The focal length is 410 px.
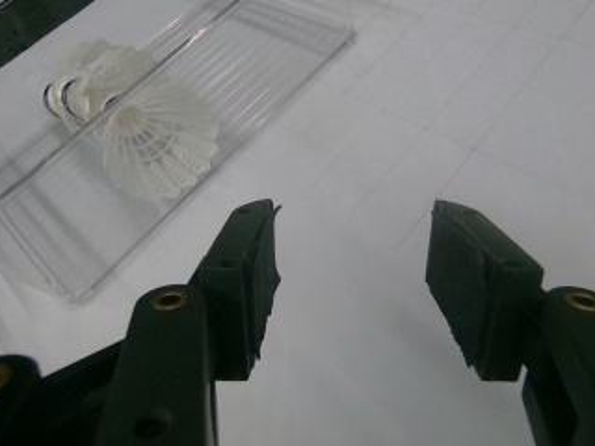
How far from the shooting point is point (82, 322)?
0.22 meters

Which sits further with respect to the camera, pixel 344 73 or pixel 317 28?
pixel 317 28

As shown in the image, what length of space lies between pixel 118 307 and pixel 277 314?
8.9 centimetres

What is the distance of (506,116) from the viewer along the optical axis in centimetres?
21.9

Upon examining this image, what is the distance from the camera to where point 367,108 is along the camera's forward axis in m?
0.25

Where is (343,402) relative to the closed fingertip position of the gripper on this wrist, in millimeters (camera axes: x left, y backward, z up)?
(-4, -57, -69)

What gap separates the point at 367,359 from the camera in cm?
17.5

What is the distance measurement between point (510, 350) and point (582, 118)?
19.1cm

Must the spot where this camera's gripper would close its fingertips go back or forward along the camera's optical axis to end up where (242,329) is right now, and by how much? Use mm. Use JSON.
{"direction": "back", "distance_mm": 34}

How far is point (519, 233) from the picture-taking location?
0.605 ft

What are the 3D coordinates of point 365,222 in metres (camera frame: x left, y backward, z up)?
(-0.035, -0.208, 0.000)

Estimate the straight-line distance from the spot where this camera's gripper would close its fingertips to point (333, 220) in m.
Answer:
0.10

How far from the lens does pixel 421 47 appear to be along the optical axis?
0.861 feet

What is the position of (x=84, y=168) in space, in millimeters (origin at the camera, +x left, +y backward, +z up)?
(142, -279, 37)

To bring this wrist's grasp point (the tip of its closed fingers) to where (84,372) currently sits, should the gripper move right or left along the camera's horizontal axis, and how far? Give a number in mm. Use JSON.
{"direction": "left", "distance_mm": 50}

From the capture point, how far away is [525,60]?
23.5 cm

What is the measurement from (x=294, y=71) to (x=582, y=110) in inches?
6.97

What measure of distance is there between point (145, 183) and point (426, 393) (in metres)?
0.19

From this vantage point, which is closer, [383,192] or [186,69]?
[383,192]

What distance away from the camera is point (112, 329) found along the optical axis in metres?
0.21

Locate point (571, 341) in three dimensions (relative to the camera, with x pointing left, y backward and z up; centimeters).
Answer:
(-4.1, -5.8, -1.8)

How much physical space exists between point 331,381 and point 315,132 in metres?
0.14

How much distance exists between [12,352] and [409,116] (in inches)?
10.05

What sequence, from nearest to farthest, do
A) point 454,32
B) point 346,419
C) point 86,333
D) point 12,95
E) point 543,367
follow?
point 543,367 < point 346,419 < point 86,333 < point 454,32 < point 12,95

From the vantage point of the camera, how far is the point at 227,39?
12.41 inches

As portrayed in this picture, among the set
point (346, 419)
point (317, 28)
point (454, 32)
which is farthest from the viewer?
point (317, 28)

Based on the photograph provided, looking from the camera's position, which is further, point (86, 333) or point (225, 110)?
point (225, 110)
